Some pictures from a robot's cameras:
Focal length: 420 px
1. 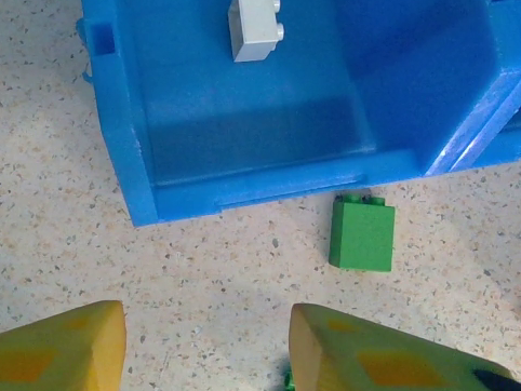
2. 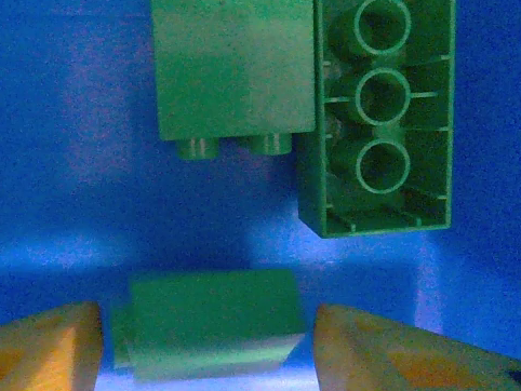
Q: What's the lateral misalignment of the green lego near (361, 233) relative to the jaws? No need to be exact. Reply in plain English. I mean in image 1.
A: The sideways correction needed to align the end effector with the green lego near (361, 233) is 88 millimetres right.
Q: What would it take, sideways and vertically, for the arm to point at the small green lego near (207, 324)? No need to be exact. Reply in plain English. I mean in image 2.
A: In its own frame, the gripper should go toward the small green lego near (207, 324) by 0 millimetres right and 2 millimetres up.
